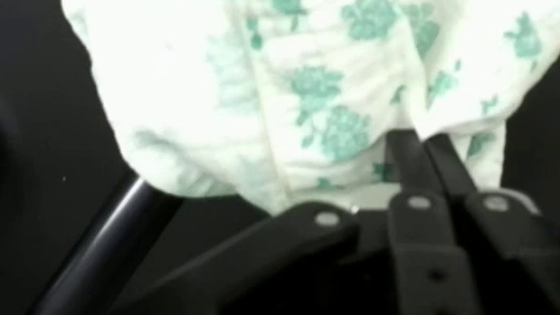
Along the viewing direction, how far away is the spot at <174, 50>? No need to be exact.
Answer: Close to 6 inches.
Along the viewing direction, how far away is the spot at <393, 183>? No need to be exact.
Answer: Close to 6 inches.
Along the viewing direction, how far away is the spot at <304, 249>? No need to be exact.
Answer: Close to 4 inches.
Along the viewing direction, how far away is the spot at <474, 201>? No need to be exact.
Answer: Close to 5 inches.
